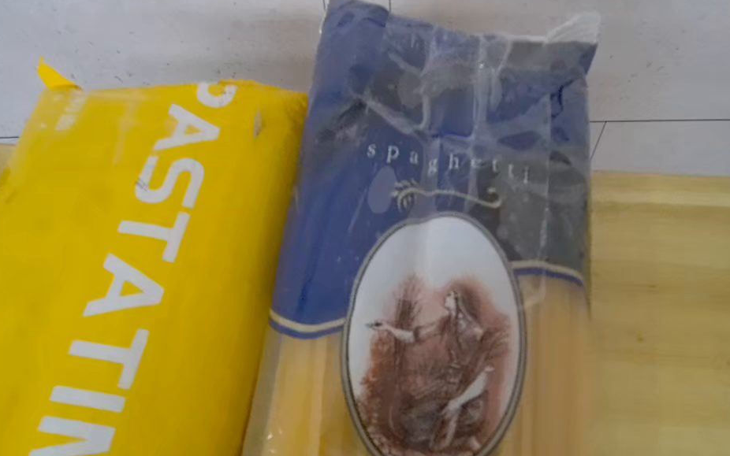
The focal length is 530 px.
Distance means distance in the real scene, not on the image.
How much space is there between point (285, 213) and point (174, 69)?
26.7cm

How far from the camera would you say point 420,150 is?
12.7 centimetres

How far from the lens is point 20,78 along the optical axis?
1.269 ft

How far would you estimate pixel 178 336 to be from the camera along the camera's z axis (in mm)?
120

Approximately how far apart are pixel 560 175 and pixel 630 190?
0.173ft

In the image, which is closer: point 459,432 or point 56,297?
point 459,432

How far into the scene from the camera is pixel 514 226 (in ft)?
0.371

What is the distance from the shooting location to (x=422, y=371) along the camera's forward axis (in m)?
0.094

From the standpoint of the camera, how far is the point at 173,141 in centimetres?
14.9

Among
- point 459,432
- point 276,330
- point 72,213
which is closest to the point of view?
point 459,432

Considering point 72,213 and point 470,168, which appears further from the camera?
point 72,213

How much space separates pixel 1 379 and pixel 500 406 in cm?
10.7

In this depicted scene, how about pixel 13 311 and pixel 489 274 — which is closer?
pixel 489 274

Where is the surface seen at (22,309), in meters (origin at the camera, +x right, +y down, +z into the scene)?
(-0.079, 0.019, 0.129)

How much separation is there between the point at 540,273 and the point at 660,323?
0.185ft

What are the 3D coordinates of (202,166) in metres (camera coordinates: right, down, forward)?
(-0.040, -0.013, 0.144)

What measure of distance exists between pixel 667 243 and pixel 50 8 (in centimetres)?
35.1

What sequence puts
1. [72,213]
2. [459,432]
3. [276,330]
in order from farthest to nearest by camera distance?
[72,213]
[276,330]
[459,432]

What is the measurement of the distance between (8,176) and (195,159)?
0.054m

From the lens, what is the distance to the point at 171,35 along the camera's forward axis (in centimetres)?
35.6

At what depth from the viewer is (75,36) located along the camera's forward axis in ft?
1.183

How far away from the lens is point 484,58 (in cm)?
14.2

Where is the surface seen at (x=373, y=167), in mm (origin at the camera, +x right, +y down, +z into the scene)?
(2, -12, 126)
